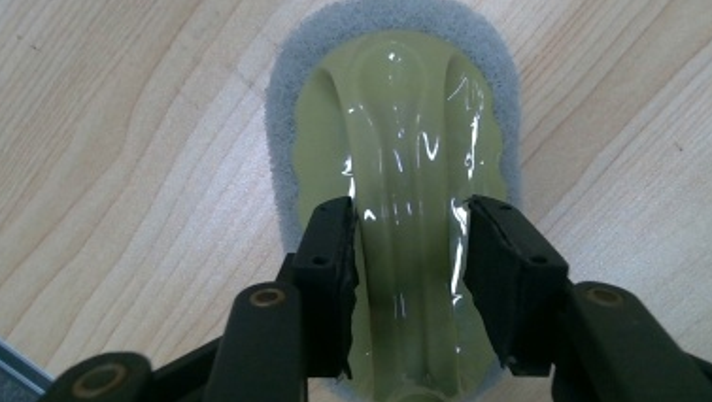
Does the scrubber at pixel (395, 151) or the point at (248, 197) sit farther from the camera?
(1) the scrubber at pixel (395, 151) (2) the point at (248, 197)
2
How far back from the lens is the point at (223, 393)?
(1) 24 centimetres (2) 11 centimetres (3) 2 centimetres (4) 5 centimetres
4
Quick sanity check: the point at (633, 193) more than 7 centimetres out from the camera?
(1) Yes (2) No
1
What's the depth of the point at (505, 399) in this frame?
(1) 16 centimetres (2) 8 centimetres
1
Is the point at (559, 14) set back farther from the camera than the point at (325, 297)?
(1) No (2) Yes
2
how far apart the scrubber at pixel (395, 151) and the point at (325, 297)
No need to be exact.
4 centimetres.
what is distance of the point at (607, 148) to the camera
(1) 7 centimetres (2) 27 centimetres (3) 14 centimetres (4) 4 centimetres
3
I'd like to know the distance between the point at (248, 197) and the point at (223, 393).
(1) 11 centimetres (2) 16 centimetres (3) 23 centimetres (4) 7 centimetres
1
